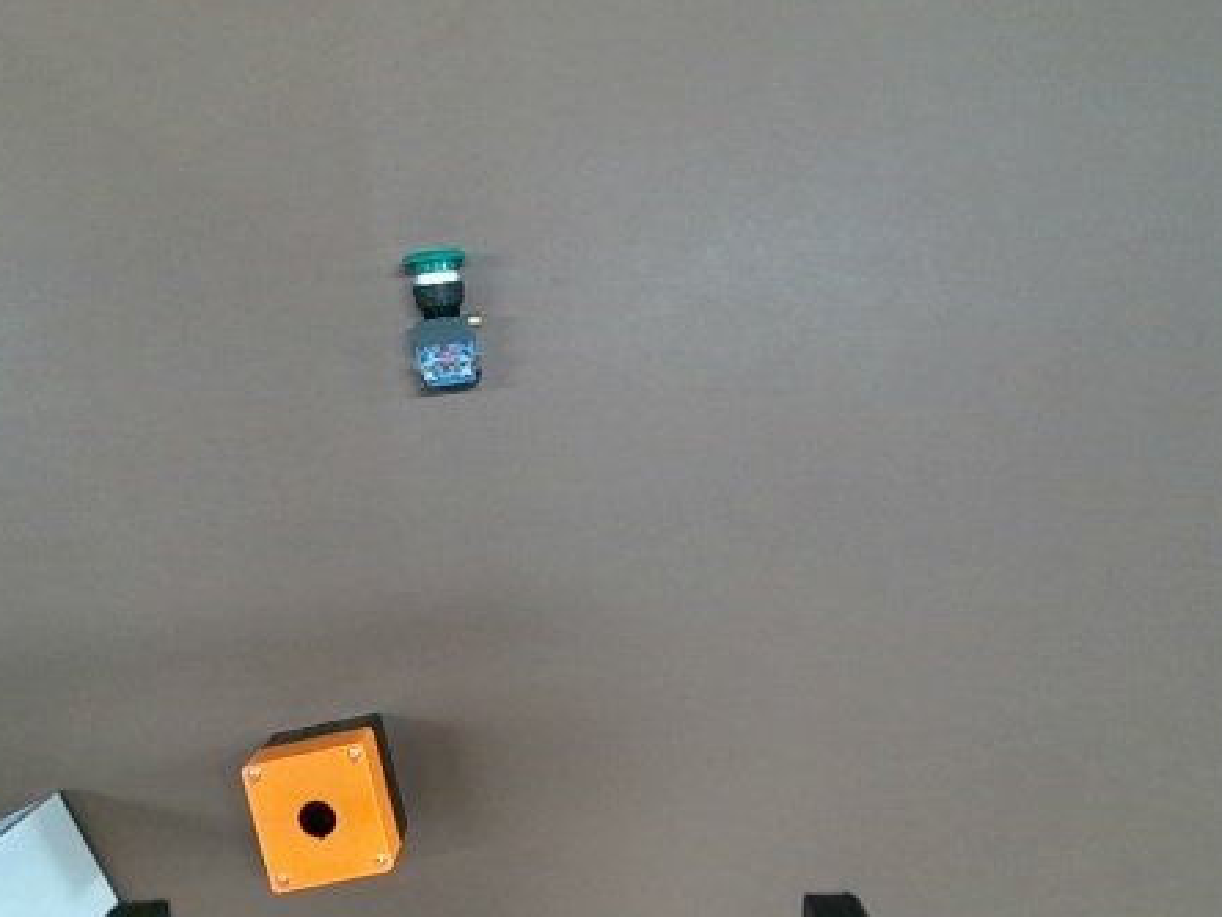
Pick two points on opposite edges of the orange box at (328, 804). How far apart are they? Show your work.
Actual span ≈ 8.2 cm
Opposite edges: (255, 821), (397, 788)
Span in the image = √((397 - 255)² + (821 - 788)²) = 146 px
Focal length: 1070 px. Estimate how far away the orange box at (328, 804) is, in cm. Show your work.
Depth = focal length × actual span / span in the image = 1070 × 8.2 / 146 = 60.1 cm
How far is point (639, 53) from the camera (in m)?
0.613
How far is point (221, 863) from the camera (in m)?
0.668
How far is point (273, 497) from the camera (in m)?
0.644
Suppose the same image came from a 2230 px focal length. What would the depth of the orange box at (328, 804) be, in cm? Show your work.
Depth = focal length × actual span / span in the image = 2230 × 8.2 / 146 = 125.2 cm
